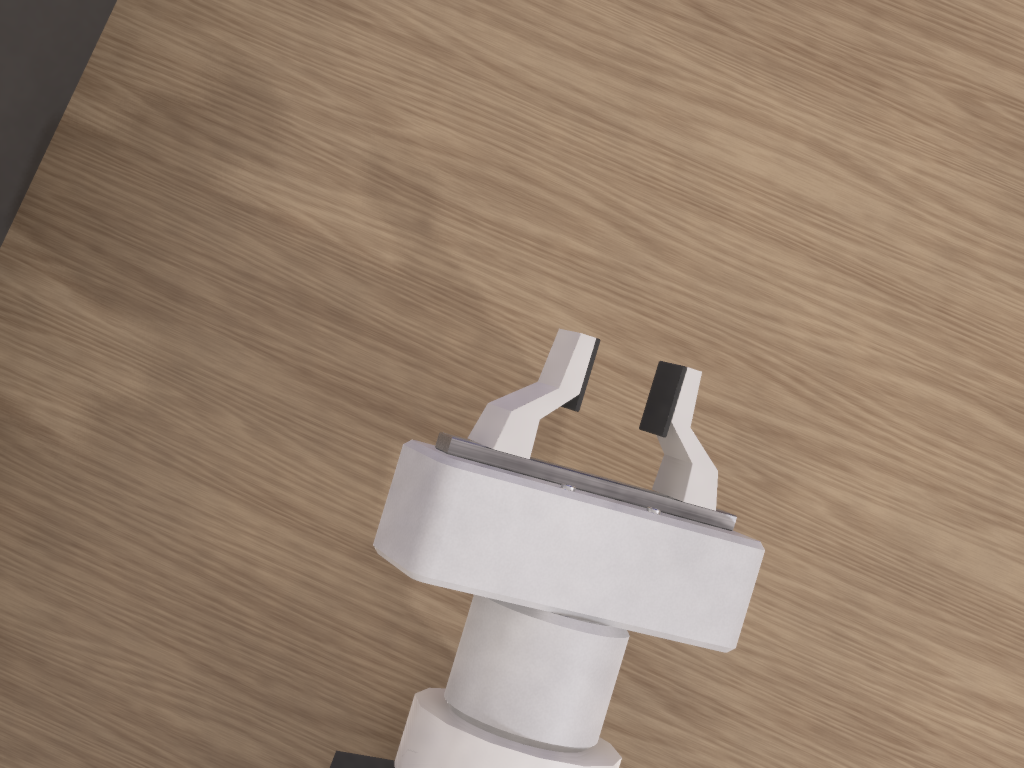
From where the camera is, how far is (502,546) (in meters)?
0.493

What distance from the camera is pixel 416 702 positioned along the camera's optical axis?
1.720ft

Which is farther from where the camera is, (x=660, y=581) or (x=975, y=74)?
(x=975, y=74)

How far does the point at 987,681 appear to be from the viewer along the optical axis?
61.5 cm

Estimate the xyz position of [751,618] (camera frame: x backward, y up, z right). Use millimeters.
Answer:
(-617, -96, 98)

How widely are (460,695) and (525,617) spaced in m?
0.037

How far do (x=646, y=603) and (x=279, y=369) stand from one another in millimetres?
195

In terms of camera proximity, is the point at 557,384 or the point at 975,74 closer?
the point at 557,384

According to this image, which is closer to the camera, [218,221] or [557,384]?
[557,384]

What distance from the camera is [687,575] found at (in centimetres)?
52.2

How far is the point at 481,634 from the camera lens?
1.683 ft

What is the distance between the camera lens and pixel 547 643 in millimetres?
502

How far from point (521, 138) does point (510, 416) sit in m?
0.171

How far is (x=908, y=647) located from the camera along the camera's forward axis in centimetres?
61.6

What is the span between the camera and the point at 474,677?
511mm

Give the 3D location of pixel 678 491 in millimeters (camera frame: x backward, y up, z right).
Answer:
(-536, -38, 59)

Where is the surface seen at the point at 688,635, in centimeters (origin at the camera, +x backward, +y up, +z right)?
(-52.5, -8.7, 6.1)

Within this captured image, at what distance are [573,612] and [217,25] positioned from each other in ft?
0.977

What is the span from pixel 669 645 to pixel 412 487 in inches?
6.54

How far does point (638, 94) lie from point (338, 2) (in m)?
0.132

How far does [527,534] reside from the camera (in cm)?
49.6
